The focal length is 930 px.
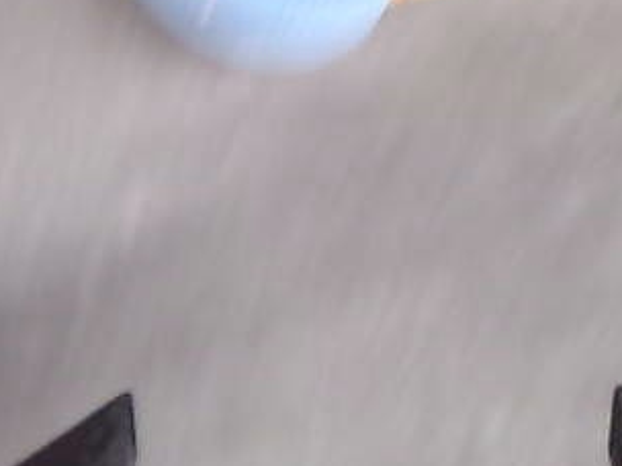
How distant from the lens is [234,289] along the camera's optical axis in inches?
11.30

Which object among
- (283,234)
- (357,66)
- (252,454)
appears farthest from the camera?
(357,66)

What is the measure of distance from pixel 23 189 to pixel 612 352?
0.639ft

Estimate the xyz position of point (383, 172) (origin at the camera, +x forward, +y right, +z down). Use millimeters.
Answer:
(309, 24, -20)

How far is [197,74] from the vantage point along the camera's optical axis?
0.31m

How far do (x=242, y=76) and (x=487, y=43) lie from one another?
3.61 inches

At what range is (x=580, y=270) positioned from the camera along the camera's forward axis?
313 millimetres

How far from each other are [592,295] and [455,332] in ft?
0.17

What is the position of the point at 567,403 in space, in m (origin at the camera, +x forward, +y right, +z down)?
(0.298, 0.083, 0.055)

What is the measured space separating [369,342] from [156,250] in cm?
7.1

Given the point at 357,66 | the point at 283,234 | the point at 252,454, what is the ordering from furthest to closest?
the point at 357,66, the point at 283,234, the point at 252,454

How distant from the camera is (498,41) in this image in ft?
1.10

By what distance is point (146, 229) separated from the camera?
287 millimetres

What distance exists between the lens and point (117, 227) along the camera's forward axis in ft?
0.94

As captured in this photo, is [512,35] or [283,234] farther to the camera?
[512,35]

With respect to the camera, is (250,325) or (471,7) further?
(471,7)

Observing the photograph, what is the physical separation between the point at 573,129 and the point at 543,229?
1.65 inches

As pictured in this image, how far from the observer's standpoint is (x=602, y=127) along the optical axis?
0.33 metres

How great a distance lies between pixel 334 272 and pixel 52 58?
0.366 feet

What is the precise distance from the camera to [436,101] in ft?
1.05

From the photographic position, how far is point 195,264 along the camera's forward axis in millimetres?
287

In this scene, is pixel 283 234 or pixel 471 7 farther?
pixel 471 7

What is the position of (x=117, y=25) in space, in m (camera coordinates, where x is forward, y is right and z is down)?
(0.305, -0.062, -0.068)
